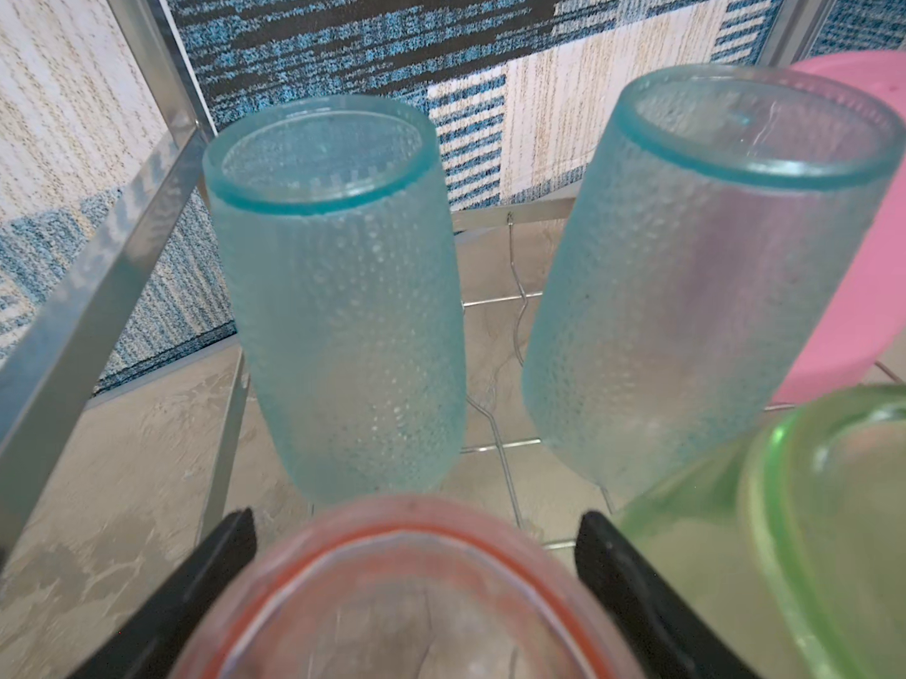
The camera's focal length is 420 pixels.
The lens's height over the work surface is 20.9 cm.
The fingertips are 10.7 cm off the work surface.
